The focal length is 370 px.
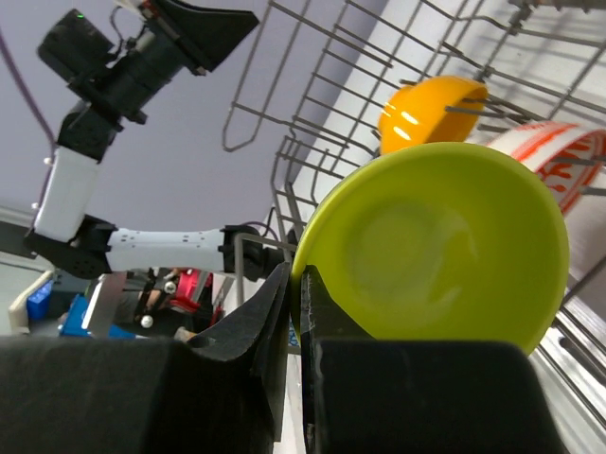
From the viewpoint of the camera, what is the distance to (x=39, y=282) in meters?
2.288

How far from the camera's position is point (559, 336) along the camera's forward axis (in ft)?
0.848

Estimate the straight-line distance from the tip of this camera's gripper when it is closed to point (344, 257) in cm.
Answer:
3.4

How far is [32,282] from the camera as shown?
8.394 feet

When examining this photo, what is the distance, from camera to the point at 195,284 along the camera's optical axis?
1.399 m

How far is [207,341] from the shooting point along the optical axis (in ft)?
0.238

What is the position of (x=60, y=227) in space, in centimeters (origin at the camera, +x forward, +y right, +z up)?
(57.0, -38.7, -0.4)

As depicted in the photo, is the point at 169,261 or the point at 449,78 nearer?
the point at 449,78

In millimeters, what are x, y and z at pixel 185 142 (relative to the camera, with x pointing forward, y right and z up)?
(863, -291, 192)

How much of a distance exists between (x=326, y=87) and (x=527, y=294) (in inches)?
30.06

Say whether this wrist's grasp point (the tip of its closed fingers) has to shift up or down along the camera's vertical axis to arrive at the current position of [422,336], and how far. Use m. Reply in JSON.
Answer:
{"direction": "down", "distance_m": 0.034}

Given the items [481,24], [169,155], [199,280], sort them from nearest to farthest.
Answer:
[481,24], [169,155], [199,280]

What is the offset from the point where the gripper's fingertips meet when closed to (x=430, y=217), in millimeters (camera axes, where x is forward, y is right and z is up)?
(24, 61, 22)

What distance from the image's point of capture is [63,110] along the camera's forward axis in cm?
75.6

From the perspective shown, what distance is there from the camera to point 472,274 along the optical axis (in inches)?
6.88

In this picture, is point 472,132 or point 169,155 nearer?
point 472,132

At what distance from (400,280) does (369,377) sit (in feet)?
0.513

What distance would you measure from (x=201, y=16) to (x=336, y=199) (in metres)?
0.400

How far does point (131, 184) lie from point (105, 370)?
0.968m

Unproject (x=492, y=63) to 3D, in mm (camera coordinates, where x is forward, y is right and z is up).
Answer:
(408, 202, 179)

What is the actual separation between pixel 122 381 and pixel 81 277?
0.704m

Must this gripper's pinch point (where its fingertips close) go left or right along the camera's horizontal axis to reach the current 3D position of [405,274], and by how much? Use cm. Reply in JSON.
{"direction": "right", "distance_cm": 5.2}

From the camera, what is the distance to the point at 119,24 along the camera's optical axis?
68.0 centimetres

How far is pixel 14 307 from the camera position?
2134 mm

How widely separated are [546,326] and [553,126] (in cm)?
11.1

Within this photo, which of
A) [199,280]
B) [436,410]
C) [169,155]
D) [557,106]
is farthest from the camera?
[199,280]
